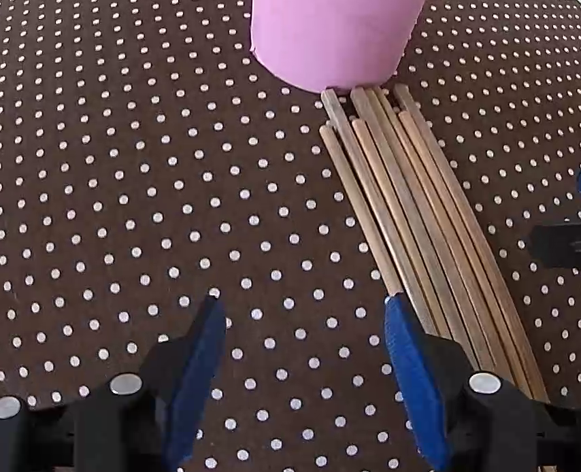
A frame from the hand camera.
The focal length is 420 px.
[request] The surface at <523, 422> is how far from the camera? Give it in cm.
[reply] 6.6
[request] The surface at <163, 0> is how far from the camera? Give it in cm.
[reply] 23.1
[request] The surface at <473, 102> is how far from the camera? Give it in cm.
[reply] 22.6
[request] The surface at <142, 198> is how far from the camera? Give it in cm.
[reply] 18.4
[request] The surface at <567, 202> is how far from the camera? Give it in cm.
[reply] 21.0
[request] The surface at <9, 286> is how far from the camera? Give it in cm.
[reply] 16.2
